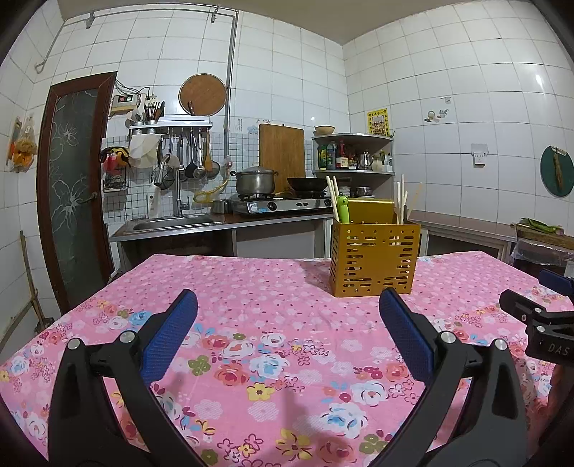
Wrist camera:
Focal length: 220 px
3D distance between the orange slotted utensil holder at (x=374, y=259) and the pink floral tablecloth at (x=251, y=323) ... 222 millimetres
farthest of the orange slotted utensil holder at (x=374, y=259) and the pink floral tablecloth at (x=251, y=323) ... the orange slotted utensil holder
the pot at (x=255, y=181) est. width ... 238 millimetres
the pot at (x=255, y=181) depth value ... 1303 millimetres
